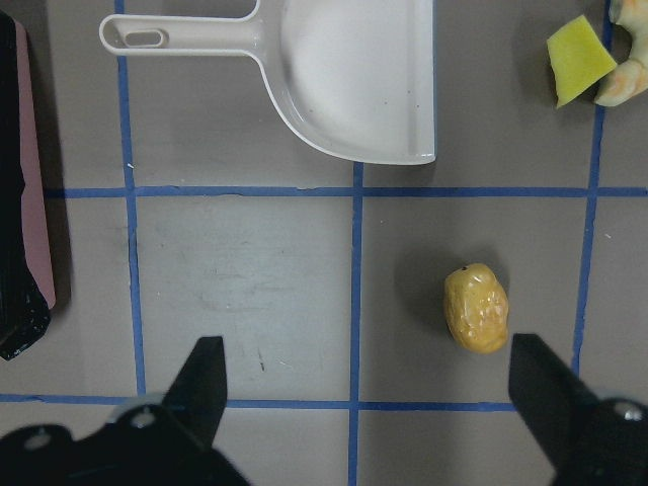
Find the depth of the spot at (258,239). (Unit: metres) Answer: ~0.505 metres.
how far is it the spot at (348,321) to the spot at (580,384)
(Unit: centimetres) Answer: ~40.7 centimetres.
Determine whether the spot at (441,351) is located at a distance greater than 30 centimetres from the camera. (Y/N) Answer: Y.
